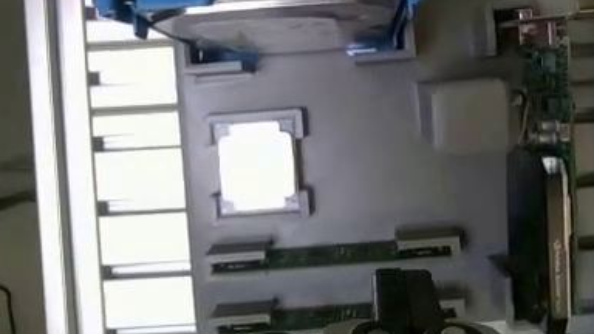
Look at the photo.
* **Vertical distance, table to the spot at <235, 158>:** 2cm.
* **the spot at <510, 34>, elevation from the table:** 5cm.
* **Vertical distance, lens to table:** 37cm.
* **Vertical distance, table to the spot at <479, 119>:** 15cm.
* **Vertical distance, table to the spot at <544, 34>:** 8cm.
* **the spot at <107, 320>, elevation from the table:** 0cm.
